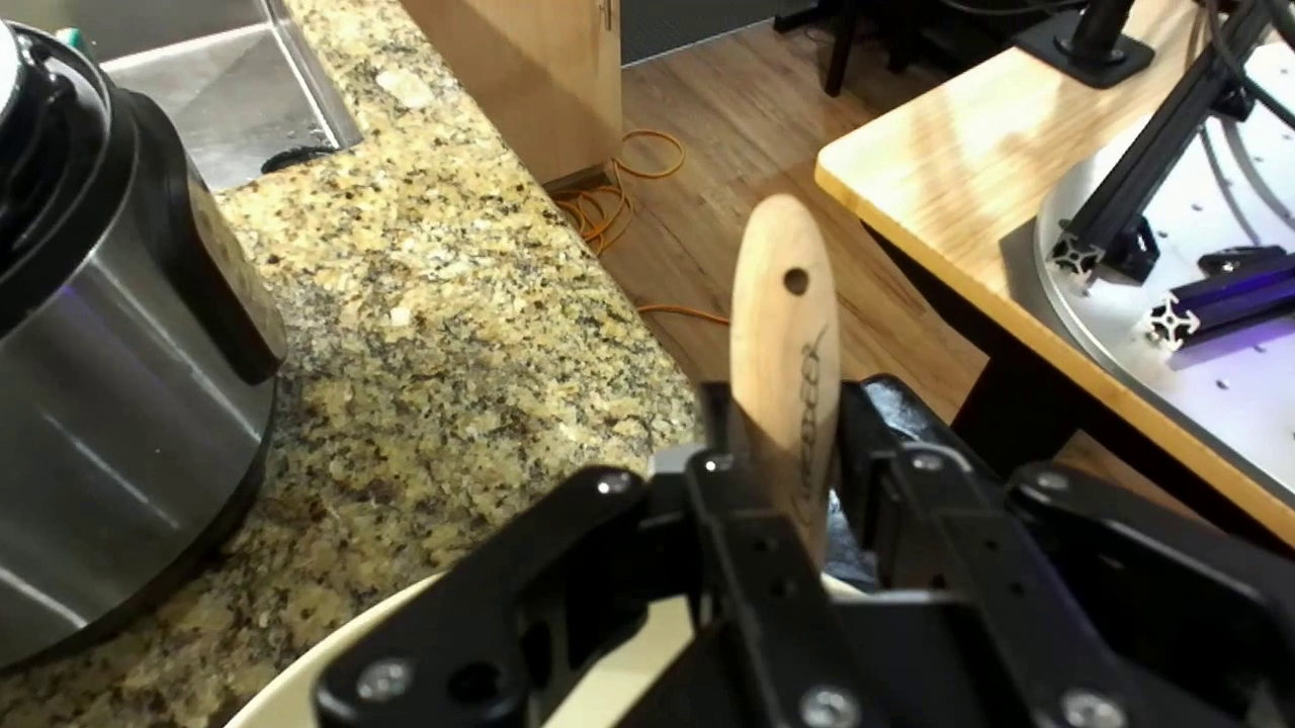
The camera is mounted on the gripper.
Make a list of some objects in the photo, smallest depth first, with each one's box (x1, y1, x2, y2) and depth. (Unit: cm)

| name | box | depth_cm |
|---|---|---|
| silver pressure cooker | [0, 23, 286, 668] | 27.9 |
| round metal plate | [1034, 44, 1295, 500] | 48.1 |
| stainless steel sink | [0, 0, 360, 190] | 89.2 |
| orange cable | [555, 129, 728, 326] | 173.8 |

